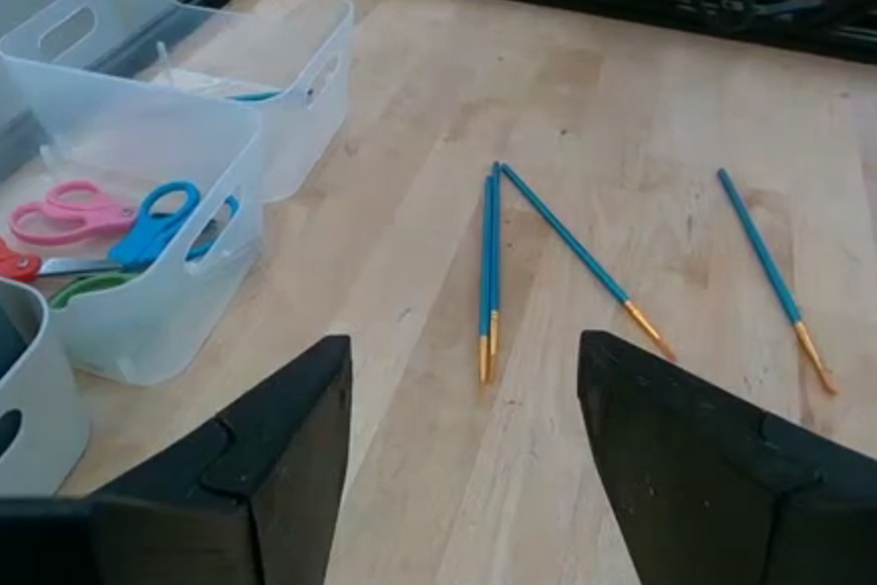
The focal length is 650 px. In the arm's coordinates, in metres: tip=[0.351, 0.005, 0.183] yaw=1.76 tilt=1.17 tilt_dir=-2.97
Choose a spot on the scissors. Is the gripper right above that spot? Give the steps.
Scissors: at (97, 214)
Going straight down, the gripper lands: below the picture
Gap right in the picture ≈ -0.184 m
Gap up in the picture ≈ 0.229 m
Picture right, in the arm's axes = (cos(yaw), sin(yaw)) = (cos(1.76), sin(1.76)) = (-0.188, 0.982)
Picture up, in the arm's axes = (-sin(yaw), cos(yaw)) = (-0.982, -0.188)
Move = gap right × picture right + gap up × picture up = -0.184 × (-0.188, 0.982) + 0.229 × (-0.982, -0.188) = (-0.190, -0.224) m
New position = tip + move = (0.351, 0.005) + (-0.190, -0.224) = (0.161, -0.219) m
Length of the move = √((-0.190)² + (-0.224)²) = 0.294 m
Lined up (within 0.02 m)? 0.294 ≥ 0.02, so no
